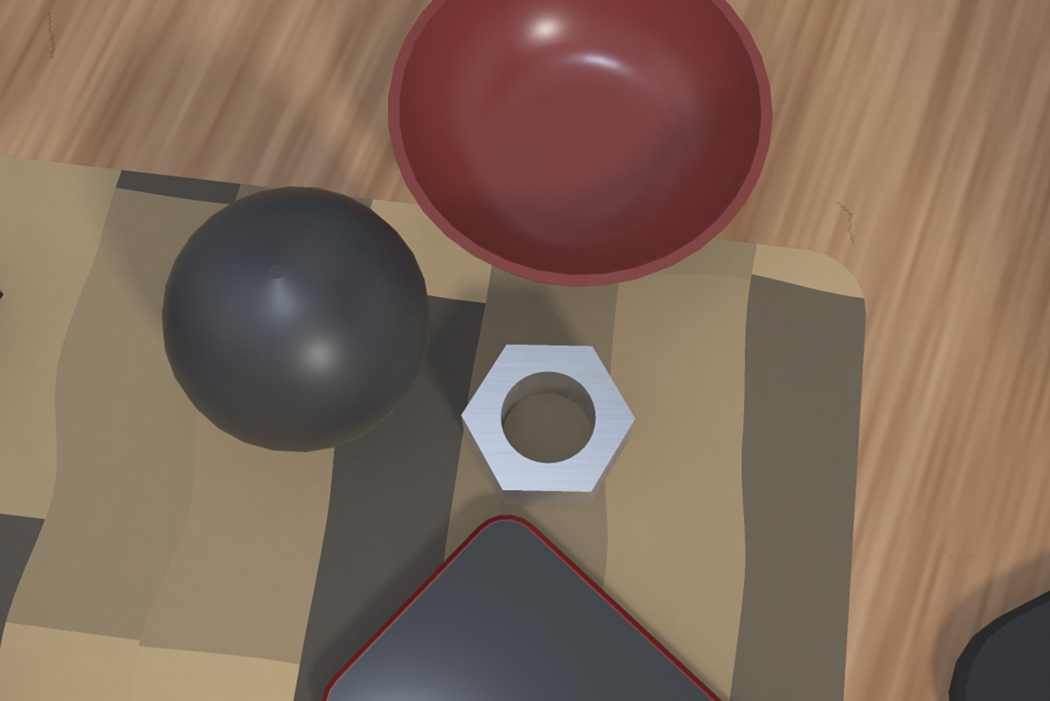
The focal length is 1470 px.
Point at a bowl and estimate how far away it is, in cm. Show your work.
Location: (580, 130)
Edge pixels: (391, 143), (769, 143)
Span in the image = 769 - 391 = 378 px
Actual span ≈ 10.0 cm
Distance from the camera = focal length × actual span / span in the image = 1470 × 10.0 / 378 = 38.9 cm
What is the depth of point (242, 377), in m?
0.341
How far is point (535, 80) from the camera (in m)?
0.424
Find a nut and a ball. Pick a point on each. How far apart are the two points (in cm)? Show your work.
Nut: pixel (559, 378), depth ≈ 38.4 cm
Ball: pixel (296, 319), depth ≈ 33.7 cm
Difference in the image plane ≈ 6.3 cm
Depth difference = 38.4 - 33.7 = 4.7 cm
Straight-line distance = √(difference in the image plane² + depth difference²) = √(6.3² + 4.7²) = 7.9 cm
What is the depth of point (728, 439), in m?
0.395
